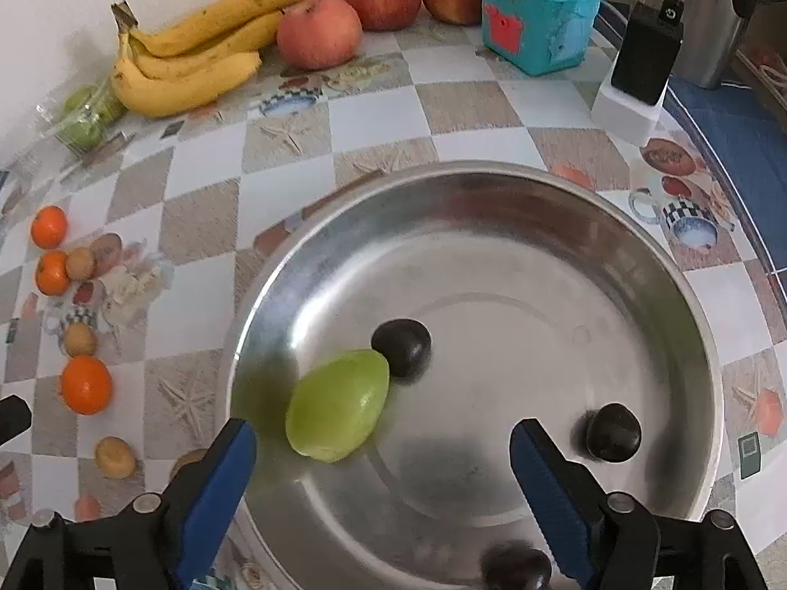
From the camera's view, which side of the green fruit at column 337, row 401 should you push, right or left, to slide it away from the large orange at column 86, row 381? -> left
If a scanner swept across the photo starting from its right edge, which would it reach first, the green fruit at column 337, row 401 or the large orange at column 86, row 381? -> the green fruit
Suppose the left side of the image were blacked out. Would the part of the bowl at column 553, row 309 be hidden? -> no
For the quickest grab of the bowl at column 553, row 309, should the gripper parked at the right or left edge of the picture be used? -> right
